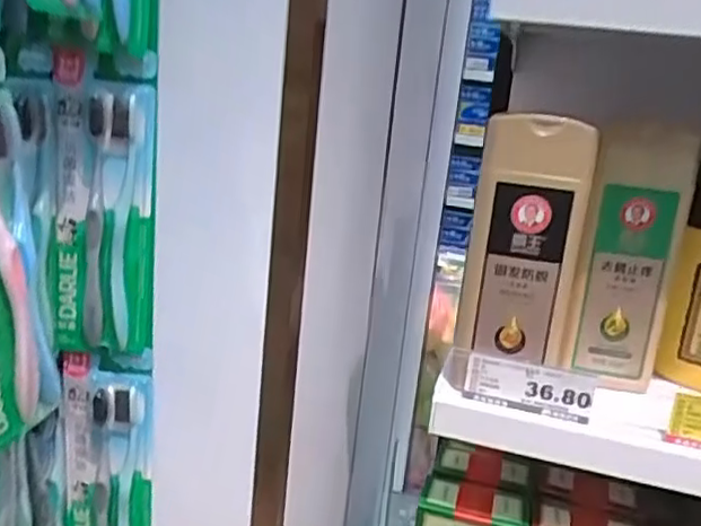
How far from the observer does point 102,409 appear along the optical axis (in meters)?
0.573

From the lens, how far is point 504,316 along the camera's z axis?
536 millimetres

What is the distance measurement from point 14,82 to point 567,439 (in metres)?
0.448

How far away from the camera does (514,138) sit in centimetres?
51.0

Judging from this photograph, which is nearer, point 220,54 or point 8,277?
point 8,277

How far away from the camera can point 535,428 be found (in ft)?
1.711

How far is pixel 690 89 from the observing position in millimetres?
644

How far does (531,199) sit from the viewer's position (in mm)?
502

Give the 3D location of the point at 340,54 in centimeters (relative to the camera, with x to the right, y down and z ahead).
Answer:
(-1.3, -27.7, 95.0)

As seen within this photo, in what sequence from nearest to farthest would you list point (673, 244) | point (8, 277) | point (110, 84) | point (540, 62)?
point (8, 277) < point (110, 84) < point (673, 244) < point (540, 62)

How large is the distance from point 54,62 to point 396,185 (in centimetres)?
91.7

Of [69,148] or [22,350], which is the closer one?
[22,350]

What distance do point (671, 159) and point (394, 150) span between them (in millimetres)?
774

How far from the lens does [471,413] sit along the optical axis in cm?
53.1

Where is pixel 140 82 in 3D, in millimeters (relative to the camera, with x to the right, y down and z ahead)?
(-148, -127, 504)

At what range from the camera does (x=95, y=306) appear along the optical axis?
54.6 centimetres

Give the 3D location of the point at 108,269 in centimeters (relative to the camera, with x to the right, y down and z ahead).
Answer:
(-18.2, 0.5, 53.7)

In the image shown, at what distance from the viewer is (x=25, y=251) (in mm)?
429

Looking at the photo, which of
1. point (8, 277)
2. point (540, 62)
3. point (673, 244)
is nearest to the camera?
point (8, 277)

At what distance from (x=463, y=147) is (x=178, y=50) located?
2.319m

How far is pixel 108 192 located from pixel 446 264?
1.088m

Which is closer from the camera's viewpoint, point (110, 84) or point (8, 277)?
point (8, 277)

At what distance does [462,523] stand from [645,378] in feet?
0.623
